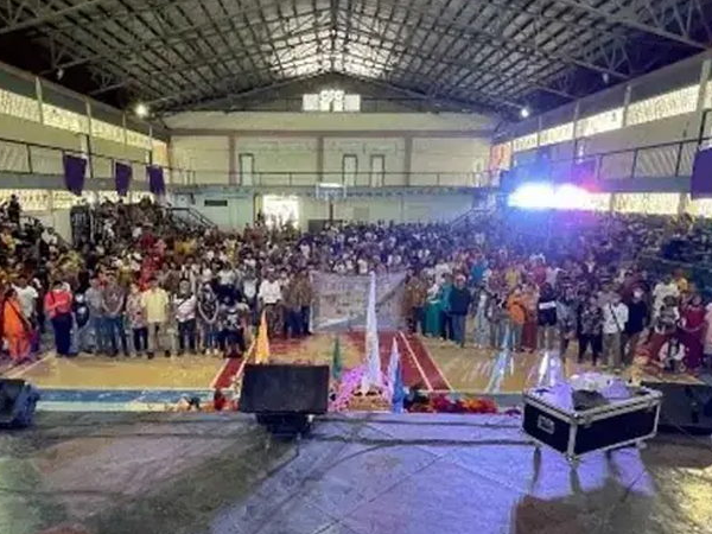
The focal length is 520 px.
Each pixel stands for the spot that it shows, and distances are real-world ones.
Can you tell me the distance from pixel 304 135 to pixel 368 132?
148 inches

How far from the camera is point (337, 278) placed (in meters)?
11.0

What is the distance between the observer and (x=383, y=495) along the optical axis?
317cm

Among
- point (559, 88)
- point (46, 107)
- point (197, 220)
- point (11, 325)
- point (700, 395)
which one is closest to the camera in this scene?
point (700, 395)

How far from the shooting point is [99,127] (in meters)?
22.0

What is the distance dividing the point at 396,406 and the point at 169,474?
3.83 meters

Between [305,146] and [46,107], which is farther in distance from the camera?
[305,146]

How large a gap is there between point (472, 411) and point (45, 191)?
632 inches

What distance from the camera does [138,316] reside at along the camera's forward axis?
348 inches

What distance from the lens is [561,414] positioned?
3567 mm

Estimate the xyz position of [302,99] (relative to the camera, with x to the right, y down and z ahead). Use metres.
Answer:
(-3.19, -9.78, 29.96)

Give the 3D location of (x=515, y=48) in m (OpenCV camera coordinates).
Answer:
(5.53, -7.66, 18.61)

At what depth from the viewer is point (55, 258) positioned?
1188cm

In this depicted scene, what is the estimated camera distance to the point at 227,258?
12070mm

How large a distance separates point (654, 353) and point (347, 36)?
1916 cm

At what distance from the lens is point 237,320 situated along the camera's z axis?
30.4 feet

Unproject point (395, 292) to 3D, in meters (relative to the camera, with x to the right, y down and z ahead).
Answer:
(0.82, 0.54, 11.14)

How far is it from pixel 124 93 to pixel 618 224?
21529mm

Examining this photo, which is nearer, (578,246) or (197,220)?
(578,246)

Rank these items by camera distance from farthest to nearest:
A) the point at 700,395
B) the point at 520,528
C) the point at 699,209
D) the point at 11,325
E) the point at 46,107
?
the point at 46,107
the point at 699,209
the point at 11,325
the point at 700,395
the point at 520,528

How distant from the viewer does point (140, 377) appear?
8083mm

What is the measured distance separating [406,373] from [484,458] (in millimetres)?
5243

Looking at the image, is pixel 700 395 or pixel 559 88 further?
pixel 559 88
